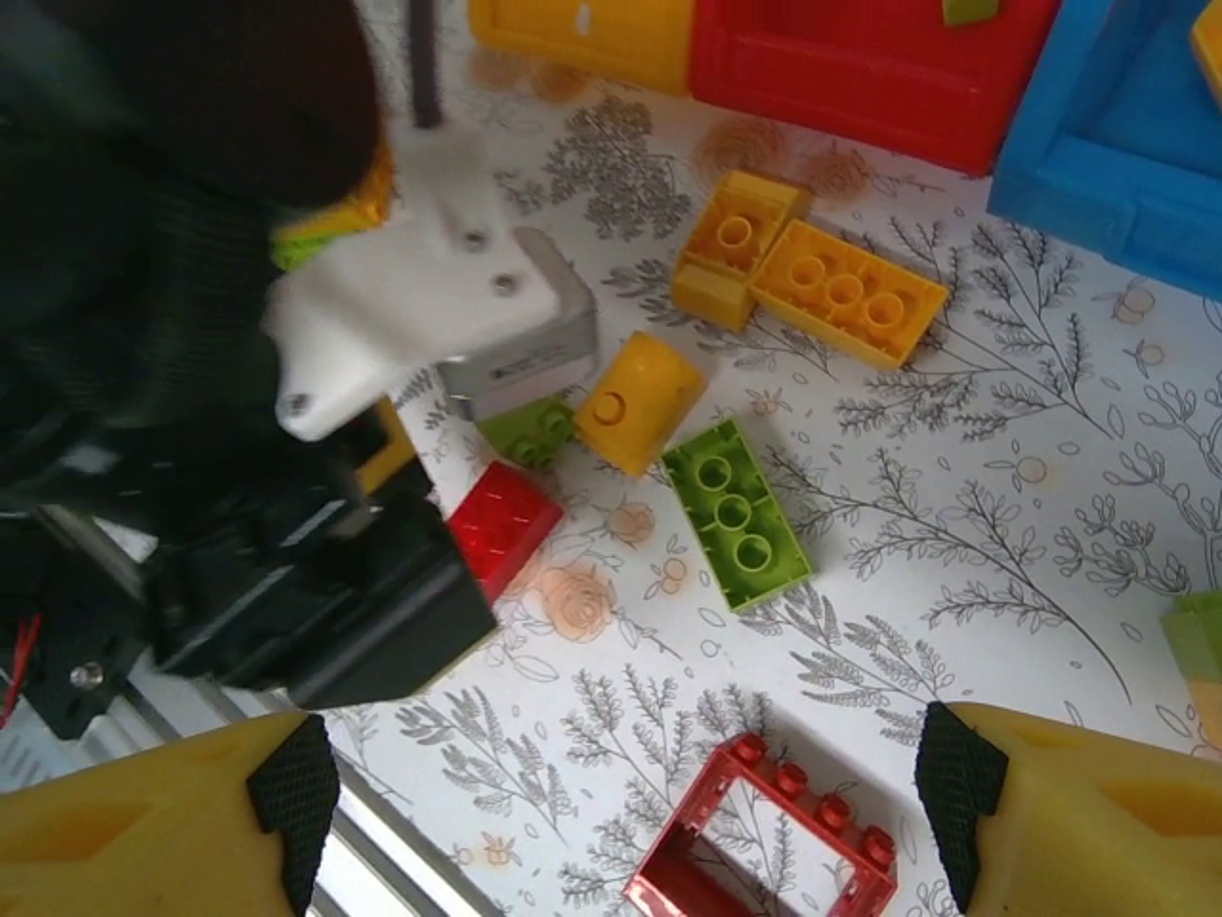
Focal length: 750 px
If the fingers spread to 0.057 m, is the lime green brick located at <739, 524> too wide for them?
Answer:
No.
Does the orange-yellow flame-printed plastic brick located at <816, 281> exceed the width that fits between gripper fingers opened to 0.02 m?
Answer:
Yes.
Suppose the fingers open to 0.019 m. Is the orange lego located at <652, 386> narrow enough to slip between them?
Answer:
No.
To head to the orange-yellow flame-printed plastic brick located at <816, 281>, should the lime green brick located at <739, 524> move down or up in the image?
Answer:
up
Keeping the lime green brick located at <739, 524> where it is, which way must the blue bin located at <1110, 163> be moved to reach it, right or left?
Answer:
left
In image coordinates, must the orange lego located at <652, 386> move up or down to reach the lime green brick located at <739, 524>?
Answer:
down
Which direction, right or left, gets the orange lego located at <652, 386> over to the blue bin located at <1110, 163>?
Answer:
right
